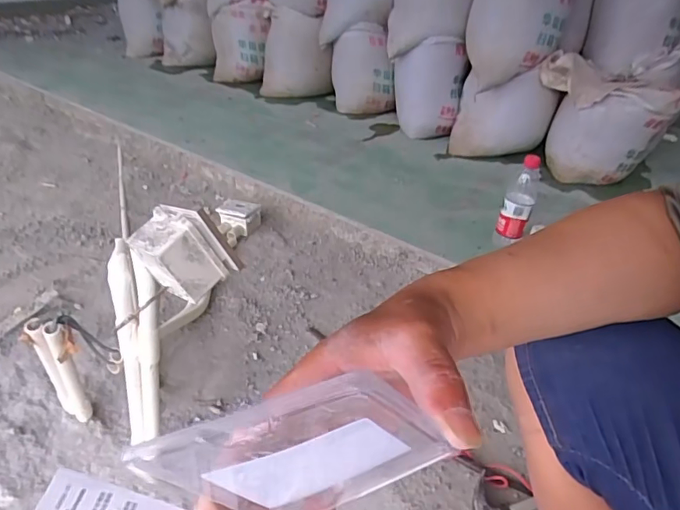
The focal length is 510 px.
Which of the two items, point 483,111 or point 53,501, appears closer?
point 53,501

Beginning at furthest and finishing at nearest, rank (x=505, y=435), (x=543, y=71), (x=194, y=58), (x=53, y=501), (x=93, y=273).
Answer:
(x=194, y=58), (x=543, y=71), (x=93, y=273), (x=505, y=435), (x=53, y=501)

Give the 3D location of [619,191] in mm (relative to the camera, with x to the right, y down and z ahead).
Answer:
(821, -187, 1487)

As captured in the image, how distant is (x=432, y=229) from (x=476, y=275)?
911 millimetres

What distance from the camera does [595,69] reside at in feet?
4.588

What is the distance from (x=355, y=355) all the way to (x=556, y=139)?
1441 mm

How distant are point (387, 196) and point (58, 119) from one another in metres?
1.164

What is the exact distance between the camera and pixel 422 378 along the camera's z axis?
221 mm

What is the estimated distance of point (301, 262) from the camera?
3.803ft

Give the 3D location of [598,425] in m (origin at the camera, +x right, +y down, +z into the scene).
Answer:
(0.183, 0.121, 0.359)

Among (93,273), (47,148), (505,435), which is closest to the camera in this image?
(505,435)

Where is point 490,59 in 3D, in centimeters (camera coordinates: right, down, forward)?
(40.6, -52.9, 137.1)

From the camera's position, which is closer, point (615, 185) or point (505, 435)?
point (505, 435)

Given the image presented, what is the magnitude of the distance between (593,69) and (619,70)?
0.341ft

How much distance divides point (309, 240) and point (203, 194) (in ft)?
1.089

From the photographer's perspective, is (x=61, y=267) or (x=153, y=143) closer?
(x=61, y=267)

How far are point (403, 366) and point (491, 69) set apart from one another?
1329 millimetres

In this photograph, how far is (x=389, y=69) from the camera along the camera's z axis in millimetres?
1683

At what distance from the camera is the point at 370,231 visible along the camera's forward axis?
119.8cm

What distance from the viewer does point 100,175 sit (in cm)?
139.1

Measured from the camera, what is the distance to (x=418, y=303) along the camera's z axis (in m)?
0.281

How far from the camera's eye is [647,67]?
1453 mm

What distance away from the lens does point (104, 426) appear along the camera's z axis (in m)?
0.766
